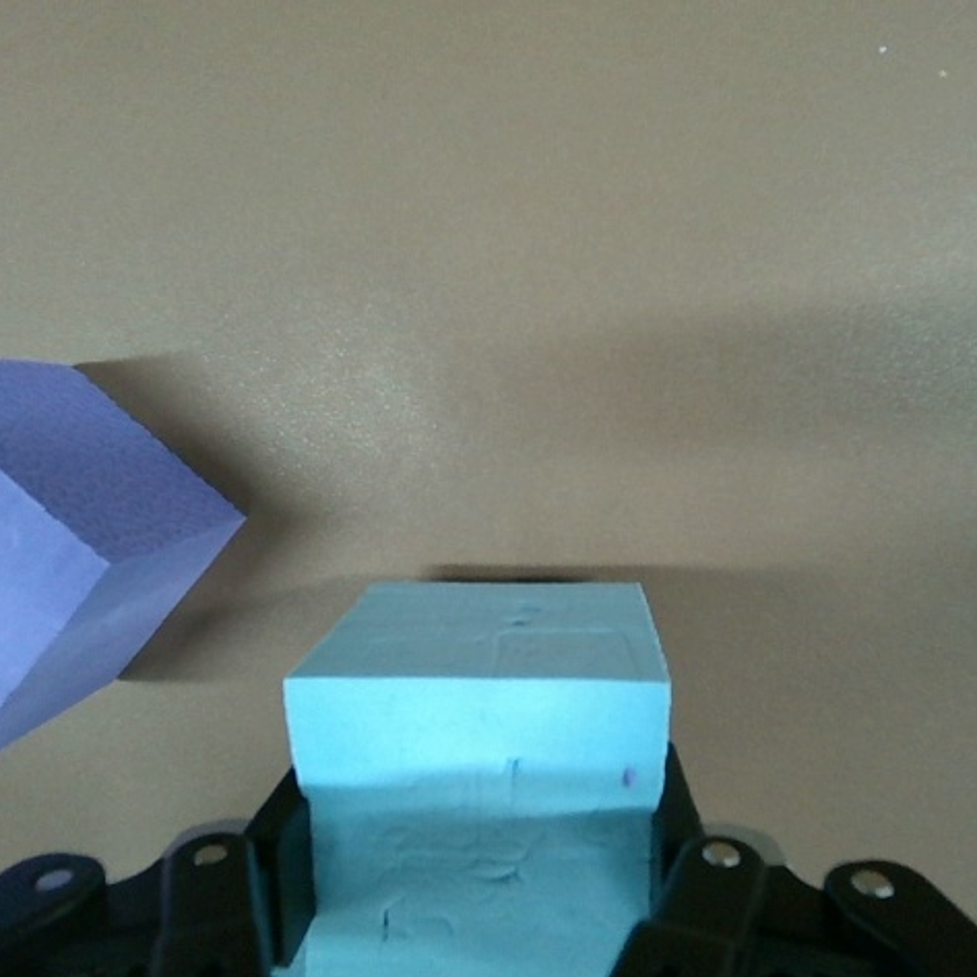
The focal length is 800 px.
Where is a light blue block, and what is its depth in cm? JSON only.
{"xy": [478, 721], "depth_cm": 12.7}
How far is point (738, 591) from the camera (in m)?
0.199
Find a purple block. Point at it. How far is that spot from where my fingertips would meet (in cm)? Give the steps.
Where the fingertips would meet: at (489, 807), depth: about 16.4 cm
Purple block: at (15, 548), depth: about 14.8 cm
Forward = object depth - fingertip depth = 14.8 - 16.4 = -1.6 cm
Right of the fingertips: about -8.8 cm
Down from the fingertips: about -5.4 cm
Straight-line distance = sqrt(forward^2 + right^2 + down^2) = sqrt((-1.6)^2 + (-8.8)^2 + (-5.4)^2) = 10.4 cm
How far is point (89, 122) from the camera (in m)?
0.194
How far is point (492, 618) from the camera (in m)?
0.156
